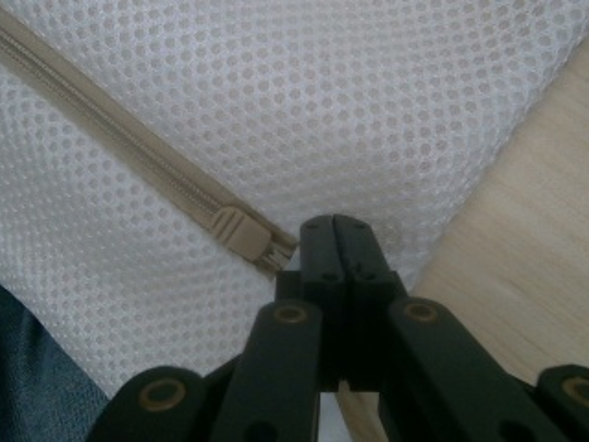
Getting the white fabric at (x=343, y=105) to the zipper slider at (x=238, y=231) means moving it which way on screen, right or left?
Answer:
Left.
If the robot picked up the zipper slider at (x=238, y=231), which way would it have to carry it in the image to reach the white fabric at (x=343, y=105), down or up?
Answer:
Up.
